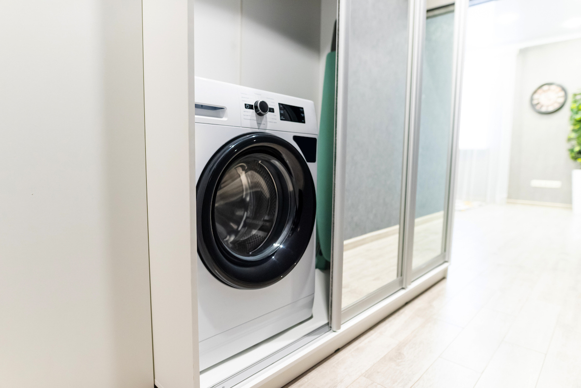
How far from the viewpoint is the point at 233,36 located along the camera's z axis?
4.86ft

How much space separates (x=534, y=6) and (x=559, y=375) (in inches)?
166

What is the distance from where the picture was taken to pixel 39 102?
735 millimetres

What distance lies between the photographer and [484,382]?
1.11m

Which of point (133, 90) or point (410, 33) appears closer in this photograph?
point (133, 90)

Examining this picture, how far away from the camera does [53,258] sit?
2.54 feet

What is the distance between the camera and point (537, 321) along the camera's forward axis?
1531 mm

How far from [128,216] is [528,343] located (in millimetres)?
1555

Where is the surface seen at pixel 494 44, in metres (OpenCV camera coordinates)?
(3.13, -2.30, 5.16)

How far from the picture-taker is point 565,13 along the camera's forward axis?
13.1 feet

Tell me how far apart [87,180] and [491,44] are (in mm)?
6089

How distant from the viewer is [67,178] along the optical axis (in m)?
0.78

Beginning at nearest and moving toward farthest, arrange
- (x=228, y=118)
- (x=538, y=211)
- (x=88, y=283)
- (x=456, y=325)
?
(x=88, y=283)
(x=228, y=118)
(x=456, y=325)
(x=538, y=211)

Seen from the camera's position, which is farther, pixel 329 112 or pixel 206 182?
pixel 329 112

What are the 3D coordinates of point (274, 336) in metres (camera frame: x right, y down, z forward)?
(-0.06, 0.52, 1.22)

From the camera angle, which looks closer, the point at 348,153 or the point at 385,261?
the point at 348,153

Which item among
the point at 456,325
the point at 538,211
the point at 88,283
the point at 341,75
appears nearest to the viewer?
the point at 88,283

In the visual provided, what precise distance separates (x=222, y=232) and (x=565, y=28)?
226 inches

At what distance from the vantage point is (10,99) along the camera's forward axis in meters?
0.70

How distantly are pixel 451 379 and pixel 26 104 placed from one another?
56.1 inches

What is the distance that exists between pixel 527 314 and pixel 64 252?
75.1 inches

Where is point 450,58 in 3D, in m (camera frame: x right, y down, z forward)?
(0.93, -0.79, 1.96)

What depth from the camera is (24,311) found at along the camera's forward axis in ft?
2.44
